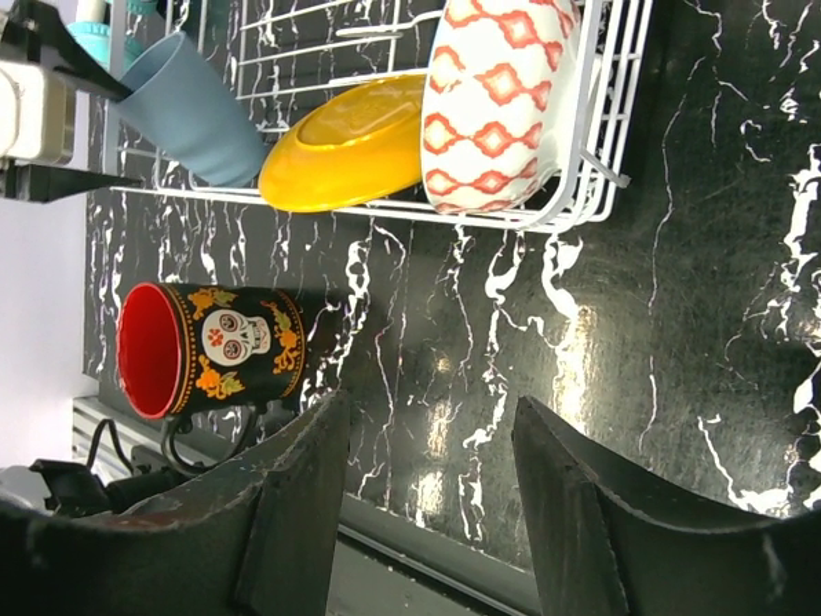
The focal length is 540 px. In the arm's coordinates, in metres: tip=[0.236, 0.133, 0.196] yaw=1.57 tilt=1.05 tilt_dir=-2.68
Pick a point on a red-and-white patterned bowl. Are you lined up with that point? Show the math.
Red-and-white patterned bowl: at (496, 120)
Where the gripper would land if it went straight down: (638, 376)
Error right in the image ≈ -0.014 m
Error up in the image ≈ 0.104 m
Image right, in the arm's axes = (cos(yaw), sin(yaw)) = (cos(1.57), sin(1.57)) = (0.001, 1.000)
Image up, in the arm's axes = (-sin(yaw), cos(yaw)) = (-1.000, 0.001)
Move = error right * image right + error up * image up = -0.014 * (0.001, 1.000) + 0.104 * (-1.000, 0.001) = (-0.104, -0.014) m
Target = tip + move = (0.236, 0.133) + (-0.104, -0.014) = (0.132, 0.119) m
Length of the move = sqrt((-0.104)^2 + (-0.014)^2) = 0.105 m
Lined up (within 0.02 m)? 0.105 >= 0.02, so no
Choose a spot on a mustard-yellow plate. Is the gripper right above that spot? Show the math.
Mustard-yellow plate: at (351, 152)
Where the gripper would land if it went straight down: (638, 376)
Error right in the image ≈ -0.101 m
Error up in the image ≈ 0.114 m
Image right, in the arm's axes = (cos(yaw), sin(yaw)) = (cos(1.57), sin(1.57)) = (0.001, 1.000)
Image up, in the arm's axes = (-sin(yaw), cos(yaw)) = (-1.000, 0.001)
Move = error right * image right + error up * image up = -0.101 * (0.001, 1.000) + 0.114 * (-1.000, 0.001) = (-0.114, -0.101) m
Target = tip + move = (0.236, 0.133) + (-0.114, -0.101) = (0.122, 0.032) m
Length of the move = sqrt((-0.114)^2 + (-0.101)^2) = 0.152 m
Lined up (within 0.02 m)? 0.152 >= 0.02, so no
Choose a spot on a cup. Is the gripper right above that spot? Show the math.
Cup: at (181, 106)
Where the gripper would land if it went straight down: (638, 376)
Error right in the image ≈ -0.286 m
Error up in the image ≈ 0.194 m
Image right, in the arm's axes = (cos(yaw), sin(yaw)) = (cos(1.57), sin(1.57)) = (0.001, 1.000)
Image up, in the arm's axes = (-sin(yaw), cos(yaw)) = (-1.000, 0.001)
Move = error right * image right + error up * image up = -0.286 * (0.001, 1.000) + 0.194 * (-1.000, 0.001) = (-0.194, -0.286) m
Target = tip + move = (0.236, 0.133) + (-0.194, -0.286) = (0.042, -0.153) m
Length of the move = sqrt((-0.194)^2 + (-0.286)^2) = 0.346 m
Lined up (within 0.02 m)? 0.346 >= 0.02, so no
